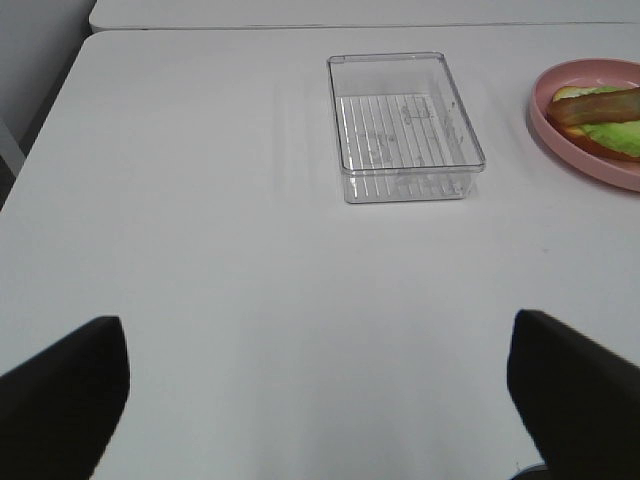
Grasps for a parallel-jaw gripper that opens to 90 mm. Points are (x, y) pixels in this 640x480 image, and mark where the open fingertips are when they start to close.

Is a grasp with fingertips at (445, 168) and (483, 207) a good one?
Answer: Yes

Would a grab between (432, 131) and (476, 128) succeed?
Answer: Yes

